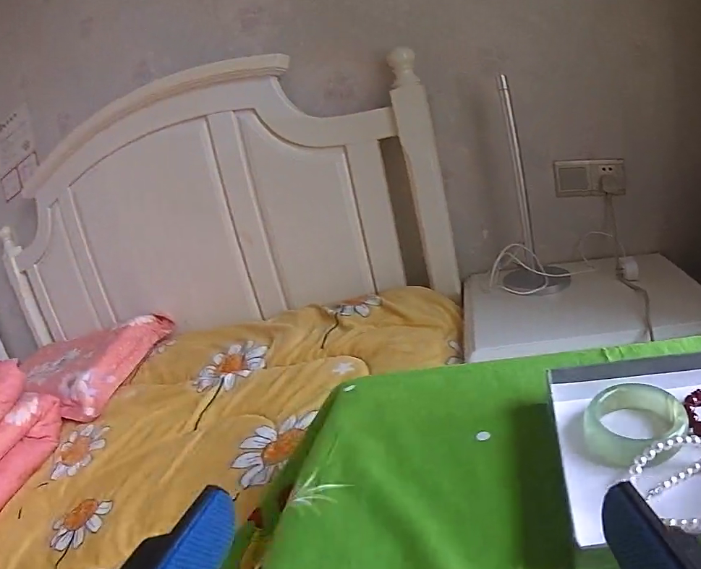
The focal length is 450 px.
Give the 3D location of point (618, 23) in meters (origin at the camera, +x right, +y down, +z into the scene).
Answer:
(0.576, -0.653, 0.778)

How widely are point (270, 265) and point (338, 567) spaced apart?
0.955m

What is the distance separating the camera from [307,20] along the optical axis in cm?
95.0

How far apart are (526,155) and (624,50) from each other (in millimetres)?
375

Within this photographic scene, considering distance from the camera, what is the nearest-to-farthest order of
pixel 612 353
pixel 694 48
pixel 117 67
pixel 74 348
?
pixel 612 353 < pixel 694 48 < pixel 117 67 < pixel 74 348

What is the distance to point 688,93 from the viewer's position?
0.781 metres

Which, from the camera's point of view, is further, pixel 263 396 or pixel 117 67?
pixel 117 67

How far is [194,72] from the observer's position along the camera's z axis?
978mm

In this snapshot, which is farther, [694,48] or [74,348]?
[74,348]

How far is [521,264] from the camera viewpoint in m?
0.897

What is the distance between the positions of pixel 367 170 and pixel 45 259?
1.170 m

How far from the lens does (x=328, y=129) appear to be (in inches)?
39.03

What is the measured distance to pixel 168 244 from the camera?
1190 mm

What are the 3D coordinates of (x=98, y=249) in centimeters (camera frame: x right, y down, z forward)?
(-79.9, -14.2, 125.7)

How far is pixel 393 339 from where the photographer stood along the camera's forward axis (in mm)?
852

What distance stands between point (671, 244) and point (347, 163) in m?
0.825

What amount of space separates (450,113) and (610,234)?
48.0cm

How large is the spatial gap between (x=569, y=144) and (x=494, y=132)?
0.178 meters

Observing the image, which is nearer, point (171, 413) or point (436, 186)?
point (171, 413)

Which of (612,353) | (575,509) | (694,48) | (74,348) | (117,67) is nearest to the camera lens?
(575,509)

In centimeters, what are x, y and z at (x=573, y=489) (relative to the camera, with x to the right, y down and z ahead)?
(13.7, 12.5, 23.0)

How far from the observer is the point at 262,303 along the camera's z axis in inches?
46.52

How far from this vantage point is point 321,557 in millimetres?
243
